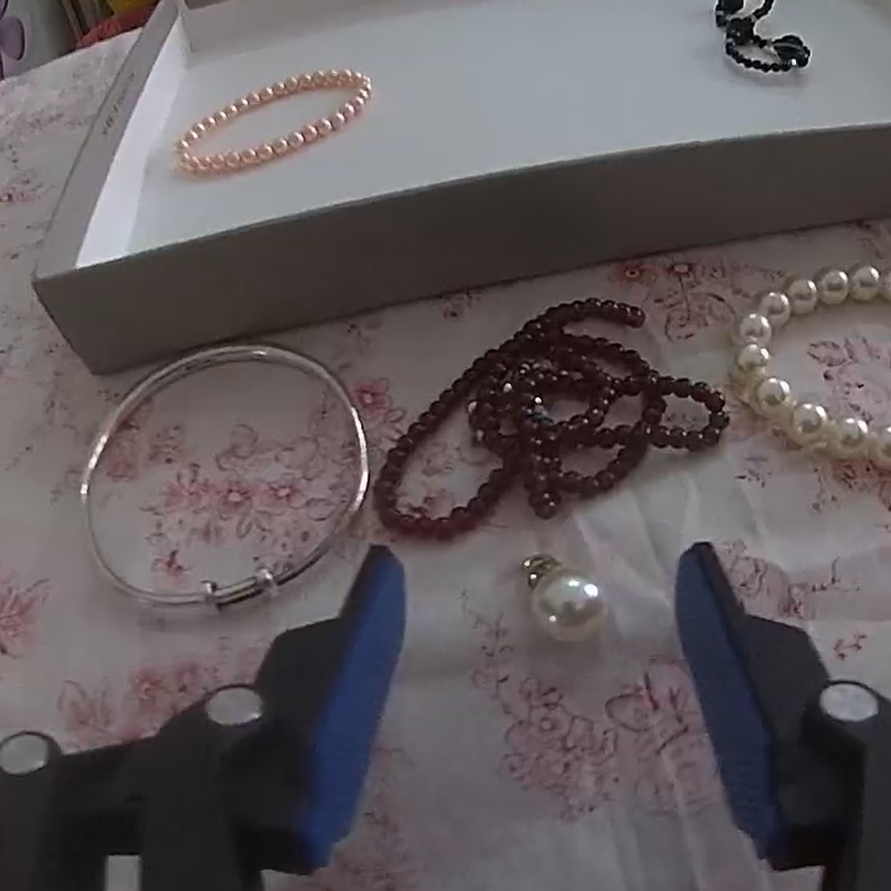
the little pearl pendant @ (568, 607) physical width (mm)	13
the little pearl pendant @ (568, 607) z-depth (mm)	127
